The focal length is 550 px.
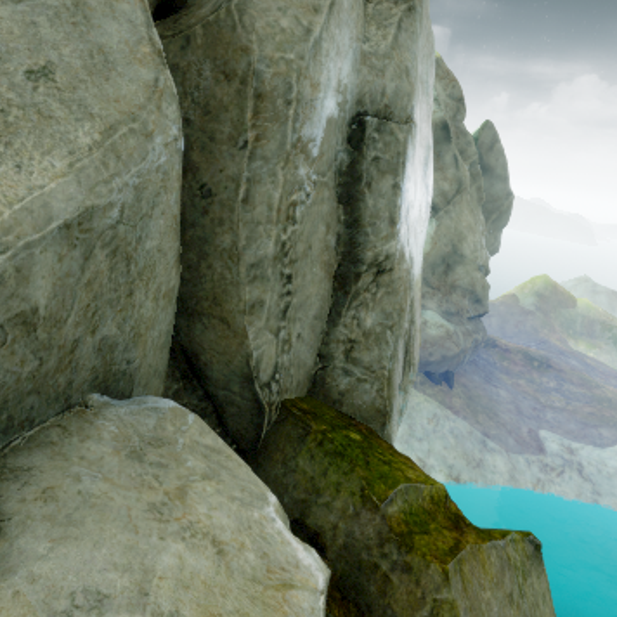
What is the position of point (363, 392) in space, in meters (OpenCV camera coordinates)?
(0.83, 1.31, 9.73)

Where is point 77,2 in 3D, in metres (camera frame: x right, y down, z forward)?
(-2.13, -2.84, 4.55)

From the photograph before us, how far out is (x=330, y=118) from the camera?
7.91 m

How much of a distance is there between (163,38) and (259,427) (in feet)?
18.1

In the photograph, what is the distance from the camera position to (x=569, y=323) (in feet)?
248

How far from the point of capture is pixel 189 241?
7205mm

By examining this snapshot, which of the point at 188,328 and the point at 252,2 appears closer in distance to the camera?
the point at 252,2

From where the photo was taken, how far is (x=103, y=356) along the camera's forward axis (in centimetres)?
503

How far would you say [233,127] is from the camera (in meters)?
6.69

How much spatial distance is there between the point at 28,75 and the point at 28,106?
0.32 meters

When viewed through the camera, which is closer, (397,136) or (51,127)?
(51,127)

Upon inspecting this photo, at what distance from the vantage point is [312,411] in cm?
867

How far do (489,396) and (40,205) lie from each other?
50898mm

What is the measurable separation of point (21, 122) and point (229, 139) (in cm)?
310

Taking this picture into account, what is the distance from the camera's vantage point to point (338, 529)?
738cm

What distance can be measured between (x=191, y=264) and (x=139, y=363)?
6.47 ft

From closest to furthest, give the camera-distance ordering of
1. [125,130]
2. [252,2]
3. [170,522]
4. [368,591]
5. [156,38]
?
[170,522] < [125,130] < [156,38] < [252,2] < [368,591]

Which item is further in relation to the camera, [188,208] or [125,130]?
[188,208]

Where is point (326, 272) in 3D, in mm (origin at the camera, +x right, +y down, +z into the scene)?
(256, -614, 9075)

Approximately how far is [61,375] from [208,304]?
3.13 meters

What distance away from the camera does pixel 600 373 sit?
219 feet

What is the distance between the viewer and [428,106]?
41.0 ft

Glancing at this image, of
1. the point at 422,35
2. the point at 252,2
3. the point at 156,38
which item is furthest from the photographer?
the point at 422,35
